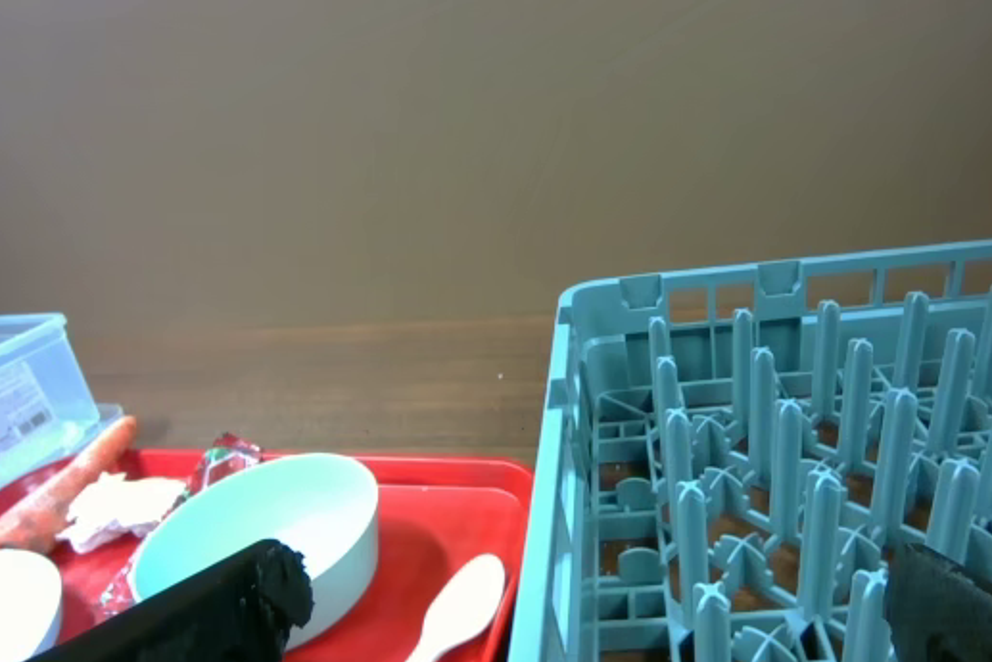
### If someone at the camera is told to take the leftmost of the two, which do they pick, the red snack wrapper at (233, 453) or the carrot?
the carrot

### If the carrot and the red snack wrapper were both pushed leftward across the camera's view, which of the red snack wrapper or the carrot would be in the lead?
the carrot

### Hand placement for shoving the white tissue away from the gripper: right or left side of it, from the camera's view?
right

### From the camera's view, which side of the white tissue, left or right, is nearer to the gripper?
right

